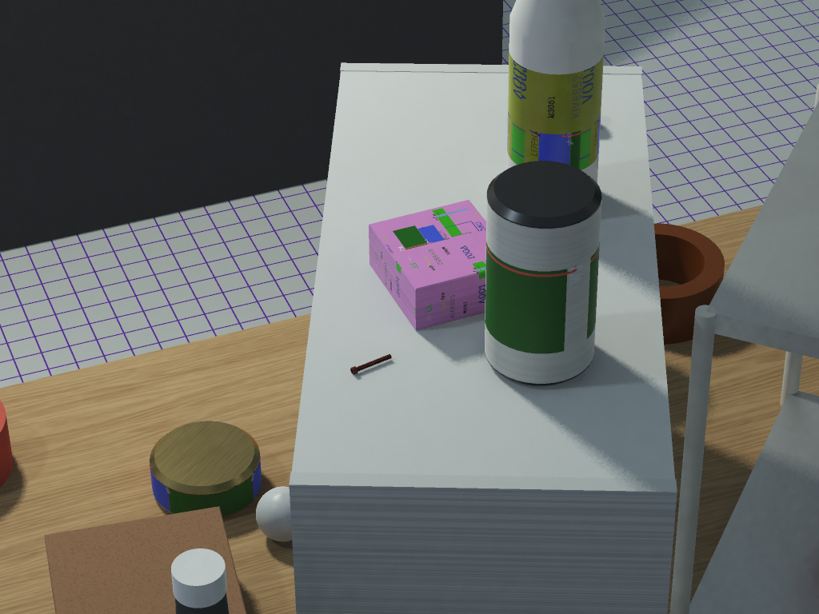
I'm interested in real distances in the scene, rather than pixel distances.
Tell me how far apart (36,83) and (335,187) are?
60.93 inches

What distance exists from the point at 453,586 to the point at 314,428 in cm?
12.2

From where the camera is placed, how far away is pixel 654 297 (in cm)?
140.9

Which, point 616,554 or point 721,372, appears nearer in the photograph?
point 616,554

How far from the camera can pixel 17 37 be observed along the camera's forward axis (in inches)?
115.27

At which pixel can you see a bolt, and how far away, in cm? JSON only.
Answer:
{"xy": [369, 364], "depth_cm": 135.2}

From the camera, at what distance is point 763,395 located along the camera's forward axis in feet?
6.030

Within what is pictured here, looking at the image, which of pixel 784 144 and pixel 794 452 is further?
pixel 784 144

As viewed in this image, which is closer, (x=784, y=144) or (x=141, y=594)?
(x=141, y=594)

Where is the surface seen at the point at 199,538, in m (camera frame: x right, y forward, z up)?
(-0.151, 1.621, -0.167)

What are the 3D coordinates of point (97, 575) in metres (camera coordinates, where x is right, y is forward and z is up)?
(-0.220, 1.592, -0.190)

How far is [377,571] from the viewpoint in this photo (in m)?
1.308

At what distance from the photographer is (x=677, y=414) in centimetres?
181.9

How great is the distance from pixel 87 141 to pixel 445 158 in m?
1.594

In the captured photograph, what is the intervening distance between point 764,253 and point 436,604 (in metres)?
0.343

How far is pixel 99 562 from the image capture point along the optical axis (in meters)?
1.602

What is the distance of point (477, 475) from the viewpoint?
50.23 inches

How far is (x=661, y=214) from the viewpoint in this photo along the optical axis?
3.167 m
